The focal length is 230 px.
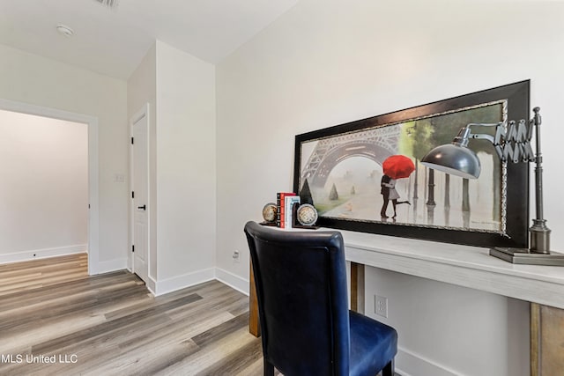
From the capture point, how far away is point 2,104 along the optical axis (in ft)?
8.64

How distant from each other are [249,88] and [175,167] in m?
1.22

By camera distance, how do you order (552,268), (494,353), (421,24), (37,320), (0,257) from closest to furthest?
(552,268)
(494,353)
(421,24)
(37,320)
(0,257)

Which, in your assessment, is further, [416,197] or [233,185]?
[233,185]

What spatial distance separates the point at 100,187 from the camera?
10.5 ft

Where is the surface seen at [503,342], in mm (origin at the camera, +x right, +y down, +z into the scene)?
(1030, 717, 1091)

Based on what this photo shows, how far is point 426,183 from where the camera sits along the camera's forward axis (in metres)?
1.31

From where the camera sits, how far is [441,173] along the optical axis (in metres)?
1.25

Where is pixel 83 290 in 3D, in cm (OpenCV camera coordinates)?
(-222, 114, 262)

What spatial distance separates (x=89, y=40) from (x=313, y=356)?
3.57 meters

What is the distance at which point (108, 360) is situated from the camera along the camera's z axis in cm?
153

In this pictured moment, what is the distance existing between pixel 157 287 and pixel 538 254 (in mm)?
2922

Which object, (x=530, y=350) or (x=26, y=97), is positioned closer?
(x=530, y=350)

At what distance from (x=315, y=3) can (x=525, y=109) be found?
5.44 feet

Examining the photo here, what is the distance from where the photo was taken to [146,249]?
2.77 m

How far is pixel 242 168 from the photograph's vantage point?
2619 millimetres

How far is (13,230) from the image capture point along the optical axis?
3652 millimetres

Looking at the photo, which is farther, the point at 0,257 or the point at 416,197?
the point at 0,257

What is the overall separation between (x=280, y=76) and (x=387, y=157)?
52.4 inches

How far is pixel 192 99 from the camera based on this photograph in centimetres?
284

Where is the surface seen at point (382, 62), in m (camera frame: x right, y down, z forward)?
(0.66, -0.83, 1.54)

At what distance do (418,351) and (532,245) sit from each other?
87 cm

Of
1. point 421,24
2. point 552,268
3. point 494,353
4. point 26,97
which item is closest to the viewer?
point 552,268
